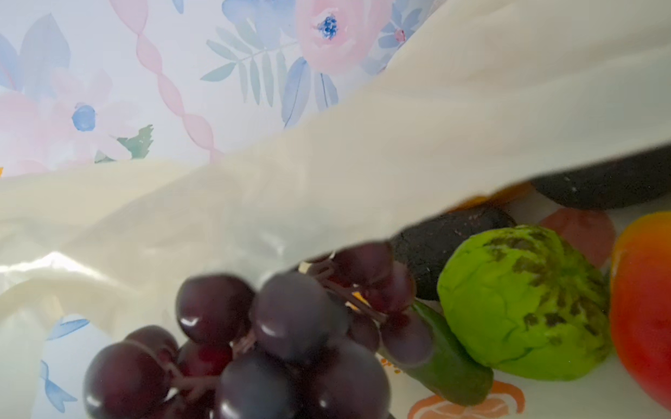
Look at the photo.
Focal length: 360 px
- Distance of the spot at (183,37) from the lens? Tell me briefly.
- Depth: 43 centimeters.
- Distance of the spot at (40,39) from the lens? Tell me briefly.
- Depth: 36 centimeters.
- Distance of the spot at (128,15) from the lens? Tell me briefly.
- Depth: 40 centimeters.
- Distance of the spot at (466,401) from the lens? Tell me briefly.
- Depth: 21 centimeters.
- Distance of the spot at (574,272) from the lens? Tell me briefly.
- Depth: 19 centimeters.
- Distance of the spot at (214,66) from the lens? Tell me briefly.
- Depth: 45 centimeters.
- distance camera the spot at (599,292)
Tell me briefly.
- Its depth is about 18 centimeters.
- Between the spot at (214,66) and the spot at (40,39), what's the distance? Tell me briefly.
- The distance is about 19 centimeters.
